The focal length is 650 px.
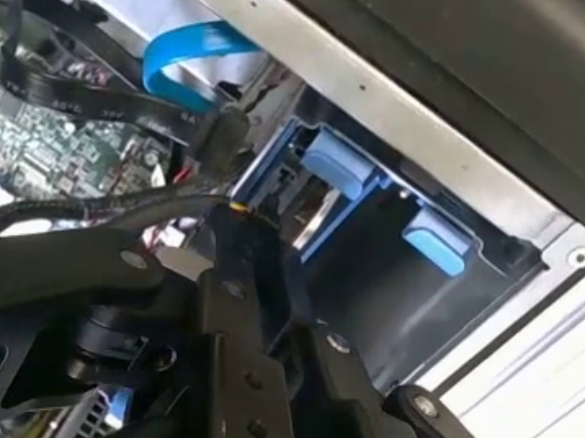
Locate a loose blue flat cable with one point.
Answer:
(201, 40)

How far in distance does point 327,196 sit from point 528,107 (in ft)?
0.18

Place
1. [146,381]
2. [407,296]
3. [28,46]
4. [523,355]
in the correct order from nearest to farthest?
[146,381] < [407,296] < [28,46] < [523,355]

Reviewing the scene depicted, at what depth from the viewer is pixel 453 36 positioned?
134 millimetres

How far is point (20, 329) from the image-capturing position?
88 millimetres

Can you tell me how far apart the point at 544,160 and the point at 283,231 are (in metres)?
0.07

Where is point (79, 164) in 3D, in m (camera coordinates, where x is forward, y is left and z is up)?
(0.314, 0.105, 0.027)

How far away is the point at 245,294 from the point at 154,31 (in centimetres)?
11.6

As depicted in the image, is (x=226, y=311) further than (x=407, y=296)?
No

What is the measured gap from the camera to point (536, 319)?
0.515ft

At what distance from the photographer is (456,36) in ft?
0.44

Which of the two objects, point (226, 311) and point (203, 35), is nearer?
point (226, 311)

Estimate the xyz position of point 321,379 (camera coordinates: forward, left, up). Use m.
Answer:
(0.114, -0.005, -0.029)

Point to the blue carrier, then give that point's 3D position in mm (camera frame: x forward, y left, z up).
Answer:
(342, 159), at (160, -12, 14)

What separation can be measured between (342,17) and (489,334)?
0.08 metres

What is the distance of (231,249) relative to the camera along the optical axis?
141 millimetres

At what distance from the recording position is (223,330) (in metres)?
0.10

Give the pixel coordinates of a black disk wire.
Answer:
(58, 216)

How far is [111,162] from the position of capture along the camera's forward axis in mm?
312

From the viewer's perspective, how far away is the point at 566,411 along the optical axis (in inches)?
14.29
